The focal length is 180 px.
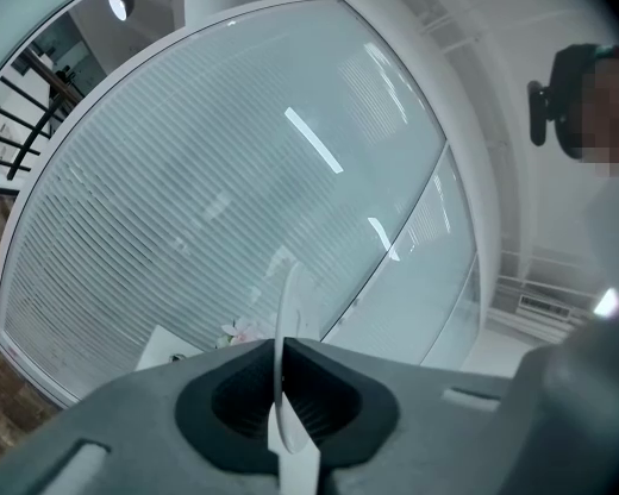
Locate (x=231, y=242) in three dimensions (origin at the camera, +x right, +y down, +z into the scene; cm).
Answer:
(-21.3, -1.6, 46.2)

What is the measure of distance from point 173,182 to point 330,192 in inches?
18.44

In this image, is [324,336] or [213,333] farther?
[324,336]

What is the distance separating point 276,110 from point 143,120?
0.382 metres

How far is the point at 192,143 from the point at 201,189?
0.431 feet

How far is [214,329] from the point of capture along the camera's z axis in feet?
1.521

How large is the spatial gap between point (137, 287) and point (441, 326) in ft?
5.888

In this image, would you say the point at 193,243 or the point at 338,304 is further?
the point at 338,304

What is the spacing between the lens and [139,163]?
0.314 metres

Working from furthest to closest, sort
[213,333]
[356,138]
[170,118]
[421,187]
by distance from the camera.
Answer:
[421,187], [356,138], [213,333], [170,118]

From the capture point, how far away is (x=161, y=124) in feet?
1.056

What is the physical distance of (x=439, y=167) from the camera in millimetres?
911

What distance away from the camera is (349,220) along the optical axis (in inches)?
25.10

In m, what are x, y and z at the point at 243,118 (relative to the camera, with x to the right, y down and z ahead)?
(-0.175, -0.370, 0.425)

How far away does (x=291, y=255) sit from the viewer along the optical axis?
21.67 inches

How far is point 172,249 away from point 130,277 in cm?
14.8

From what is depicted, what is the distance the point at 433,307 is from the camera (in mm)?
1062

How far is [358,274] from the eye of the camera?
0.690 metres

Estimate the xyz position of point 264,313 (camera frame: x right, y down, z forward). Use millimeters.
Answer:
(-138, 211, 534)

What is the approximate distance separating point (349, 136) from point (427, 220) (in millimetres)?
609

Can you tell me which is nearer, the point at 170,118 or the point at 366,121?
the point at 170,118

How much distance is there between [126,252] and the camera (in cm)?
32.5

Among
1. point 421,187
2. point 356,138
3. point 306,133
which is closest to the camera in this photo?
point 306,133
